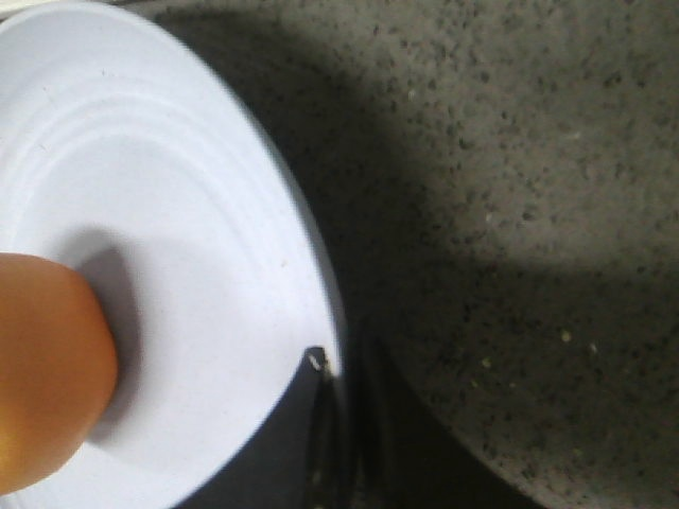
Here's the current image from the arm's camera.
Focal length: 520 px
Prompt: For this image, is point <441, 97> less than 30 cm away from the camera? (yes/no)
Response: yes

Prompt: How far from the camera would you say point <105, 418> is?
Response: approx. 18.0 cm

Prompt: Estimate how far from the lens point <457, 313> is.
Response: approx. 14.8 cm

Prompt: So how far away from us is point <226, 63> in this picture?
Response: approx. 17.8 cm

Prompt: Give the range difference of point <218, 108> relative to point <308, 259>.
Response: approx. 3.3 cm

Prompt: camera to point <553, 284> distance pls
Response: approx. 13.8 cm

Prompt: If you measured straight from point <441, 97> to point <218, 108> with a ruler, what would you get?
Response: approx. 6.2 cm

